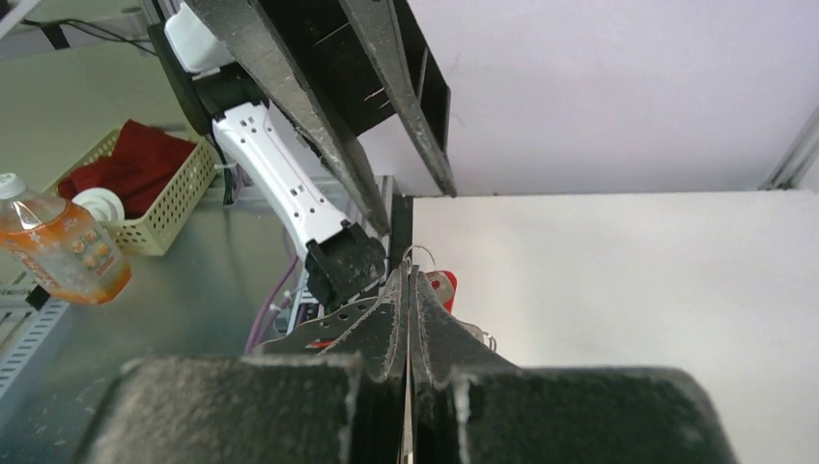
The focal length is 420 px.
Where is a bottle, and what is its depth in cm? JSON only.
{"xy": [59, 249], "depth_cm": 51.4}
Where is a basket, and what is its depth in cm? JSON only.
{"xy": [145, 188], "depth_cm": 72.5}
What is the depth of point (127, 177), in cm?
72.8
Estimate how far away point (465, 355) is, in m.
0.078
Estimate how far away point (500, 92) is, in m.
0.675
